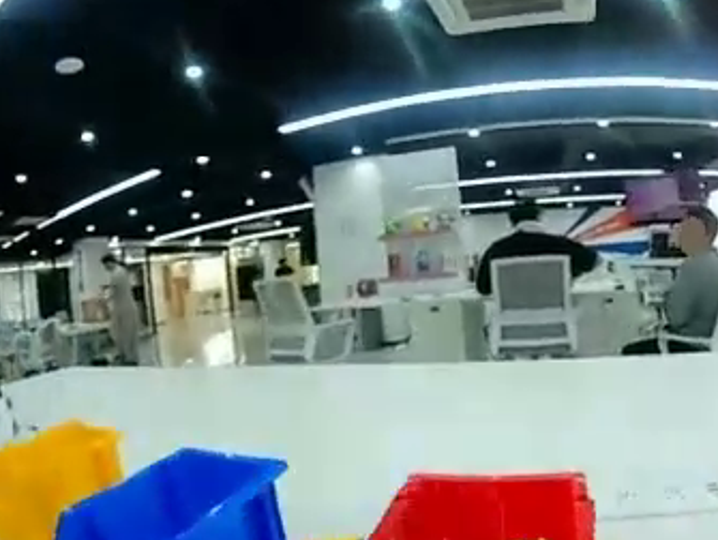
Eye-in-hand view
Q: How far is point x=185, y=290 from where the picture was taken? Reply in plain English.
A: Roughly 4.97 meters from the viewpoint.
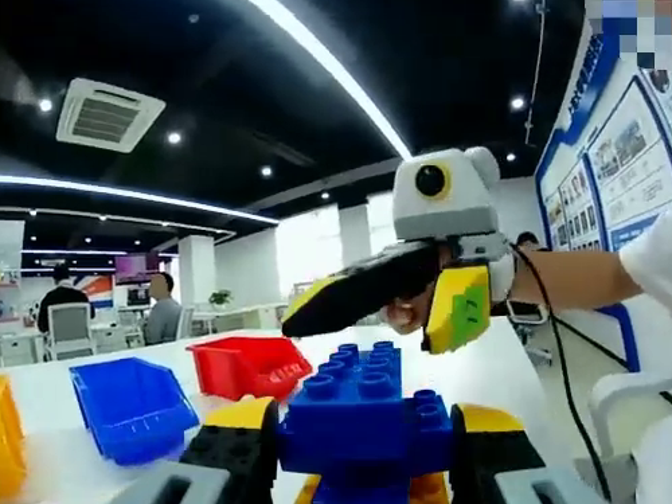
Q: How far is the white table at x=476, y=375 from where the picture was taken? Reply in plain English.
A: Roughly 0.34 meters from the viewpoint.
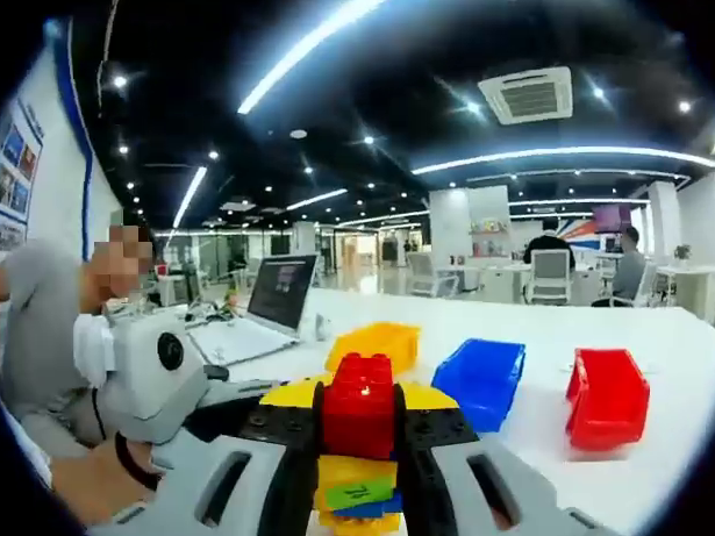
Q: How far is point x=528, y=326 from where the picture was taken? Reply in plain English.
A: Roughly 0.61 meters from the viewpoint.
